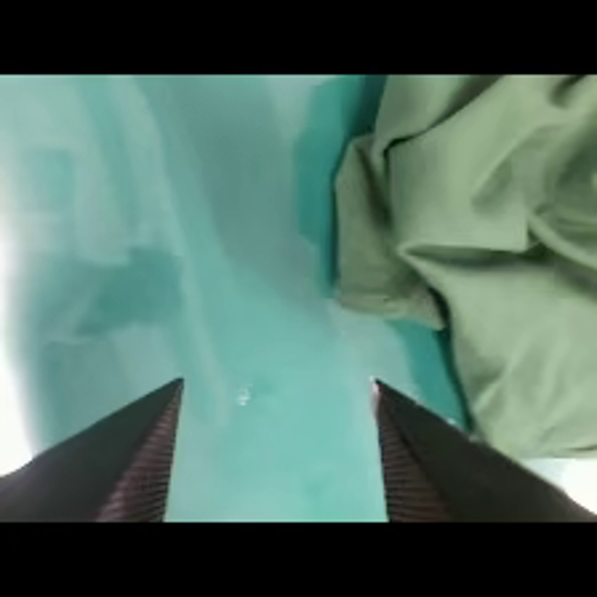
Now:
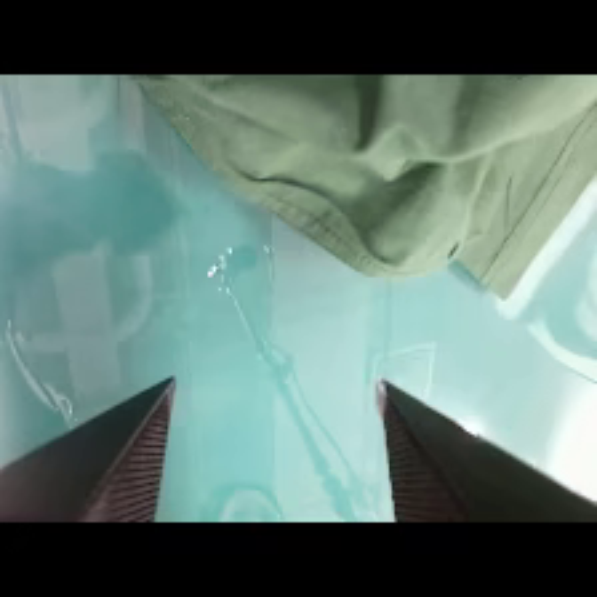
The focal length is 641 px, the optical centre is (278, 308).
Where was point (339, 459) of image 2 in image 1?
out of view
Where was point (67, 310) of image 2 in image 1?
out of view
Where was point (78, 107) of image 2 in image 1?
out of view
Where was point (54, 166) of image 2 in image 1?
out of view
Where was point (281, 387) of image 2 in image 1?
out of view
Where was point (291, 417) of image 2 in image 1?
out of view
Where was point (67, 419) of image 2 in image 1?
out of view
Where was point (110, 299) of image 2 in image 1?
out of view
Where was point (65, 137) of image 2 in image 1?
out of view
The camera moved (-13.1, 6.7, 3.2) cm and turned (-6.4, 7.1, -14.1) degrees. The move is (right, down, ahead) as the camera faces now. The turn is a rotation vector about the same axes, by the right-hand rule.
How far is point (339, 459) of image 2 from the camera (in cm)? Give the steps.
Same point in image 1: out of view, so can't triangulate
Depth ≈ 32.0 cm
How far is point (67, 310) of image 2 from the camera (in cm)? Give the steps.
Same point in image 1: out of view, so can't triangulate
Depth ≈ 24.6 cm
